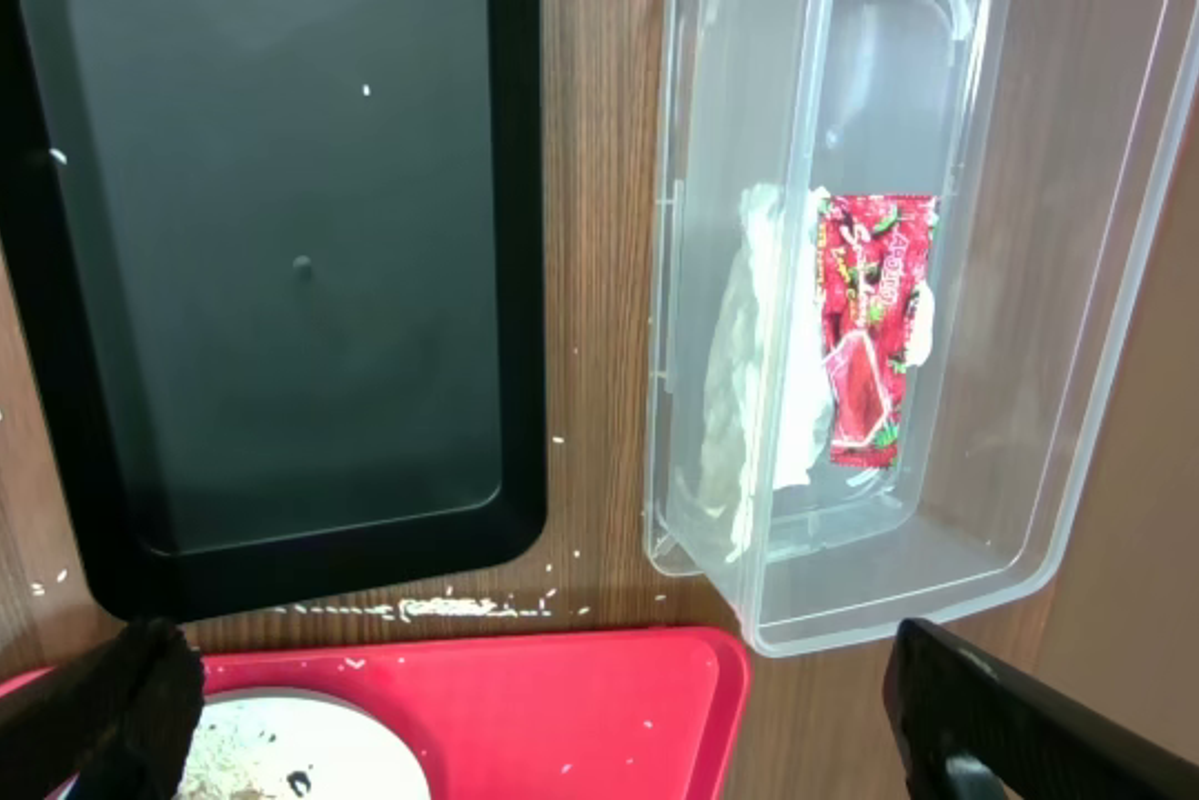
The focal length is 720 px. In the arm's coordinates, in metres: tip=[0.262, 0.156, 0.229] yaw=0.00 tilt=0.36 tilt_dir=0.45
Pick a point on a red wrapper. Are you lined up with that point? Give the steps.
Red wrapper: at (875, 225)
Going straight down, the gripper lands at: (361, 322)
Gap right in the picture ≈ 0.232 m
Gap up in the picture ≈ 0.041 m
Picture right, in the arm's axes = (cos(yaw), sin(yaw)) = (cos(0.00), sin(0.00)) = (1.000, 0.000)
Picture up, in the arm's axes = (-sin(yaw), cos(yaw)) = (0.000, 1.000)
Move = gap right · picture right + gap up · picture up = 0.232 · (1.000, 0.000) + 0.041 · (0.000, 1.000) = (0.232, 0.041) m
New position = tip + move = (0.262, 0.156) + (0.232, 0.041) = (0.494, 0.197) m
Distance to move = √(0.232² + 0.041²) = 0.236 m
Lined up (within 0.02 m)? 0.236 ≥ 0.02, so no
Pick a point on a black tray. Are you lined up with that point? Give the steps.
Black tray: at (267, 212)
Going straight down, the gripper lands at: (361, 322)
Gap right in the picture ≈ -0.034 m
Gap up in the picture ≈ 0.046 m
Picture right, in the arm's axes = (cos(yaw), sin(yaw)) = (cos(0.00), sin(0.00)) = (1.000, 0.000)
Picture up, in the arm's axes = (-sin(yaw), cos(yaw)) = (0.000, 1.000)
Move = gap right · picture right + gap up · picture up = -0.034 · (1.000, 0.000) + 0.046 · (0.000, 1.000) = (-0.034, 0.046) m
New position = tip + move = (0.262, 0.156) + (-0.034, 0.046) = (0.228, 0.202) m
Distance to move = √((-0.034)² + 0.046²) = 0.057 m
Lined up (within 0.02 m)? 0.057 ≥ 0.02, so no
